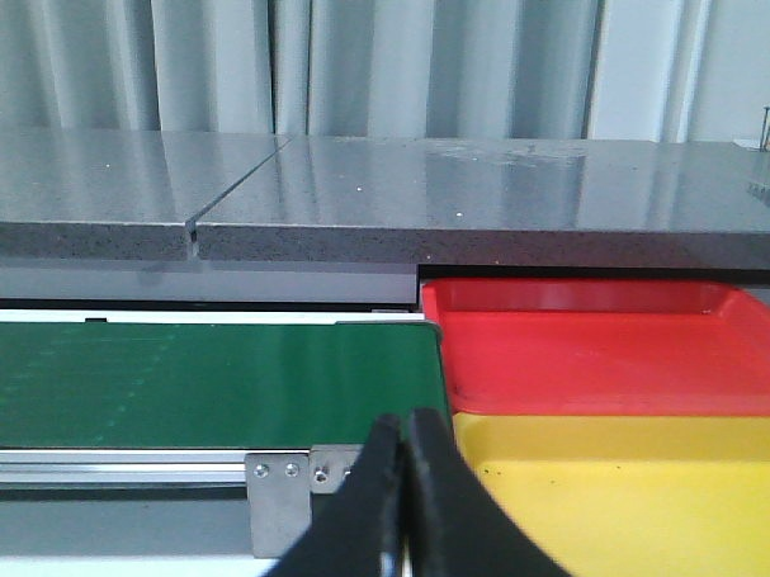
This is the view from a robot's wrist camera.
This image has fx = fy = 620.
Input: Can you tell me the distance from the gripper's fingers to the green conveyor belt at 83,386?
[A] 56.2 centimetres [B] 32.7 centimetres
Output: [B]
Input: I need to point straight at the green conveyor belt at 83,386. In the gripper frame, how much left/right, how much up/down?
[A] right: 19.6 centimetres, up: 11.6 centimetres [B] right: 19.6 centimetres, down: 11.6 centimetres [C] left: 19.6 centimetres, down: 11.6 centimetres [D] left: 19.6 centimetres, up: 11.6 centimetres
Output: [C]
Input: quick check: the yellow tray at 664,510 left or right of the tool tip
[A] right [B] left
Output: [A]
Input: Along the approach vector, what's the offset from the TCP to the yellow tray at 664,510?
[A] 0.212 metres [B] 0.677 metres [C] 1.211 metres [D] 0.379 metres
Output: [A]
